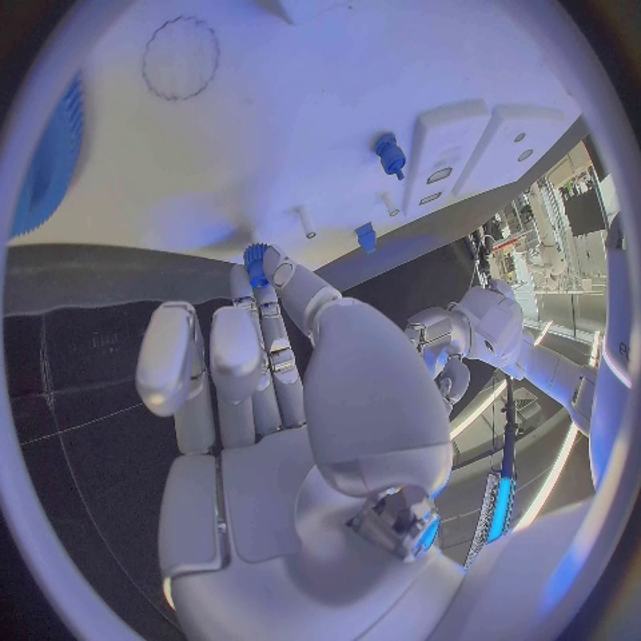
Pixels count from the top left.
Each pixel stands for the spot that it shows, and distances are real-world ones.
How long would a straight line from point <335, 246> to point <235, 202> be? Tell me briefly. Between point <335, 246> and point <235, 202>, the distance is 154 mm.
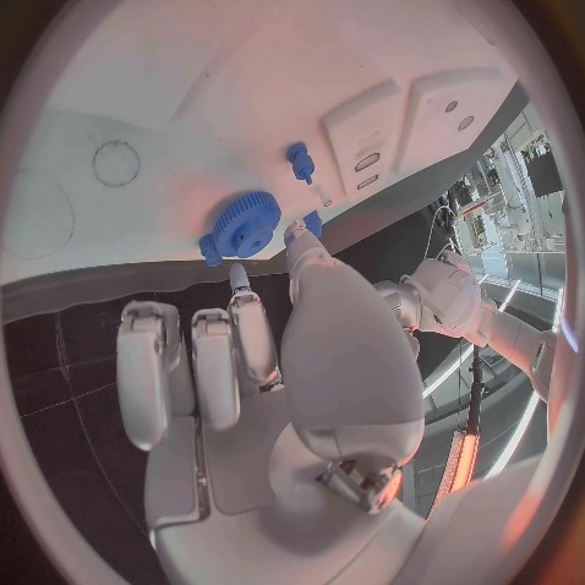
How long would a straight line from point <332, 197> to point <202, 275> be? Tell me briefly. Between point <332, 197> and point <202, 275>, the distance is 215 mm.
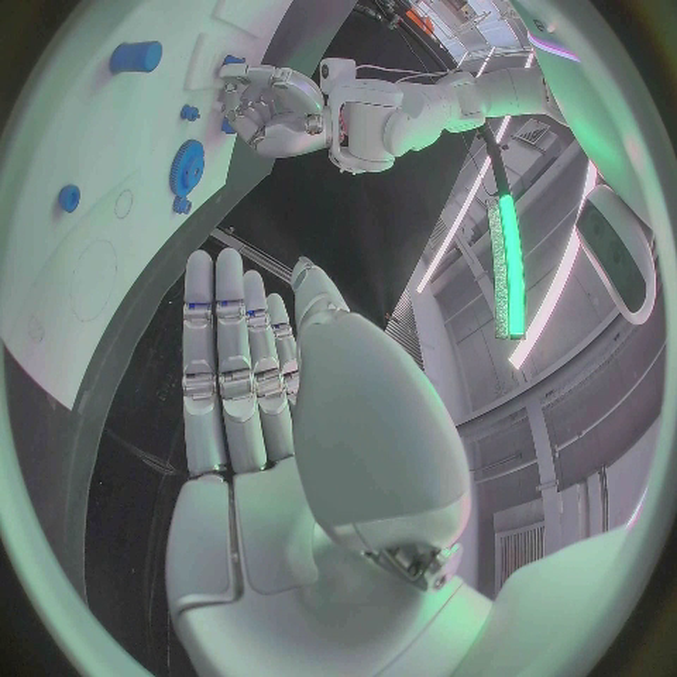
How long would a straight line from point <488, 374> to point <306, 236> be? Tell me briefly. Between point <488, 374> and point <306, 236>, the distance is 2577 mm.
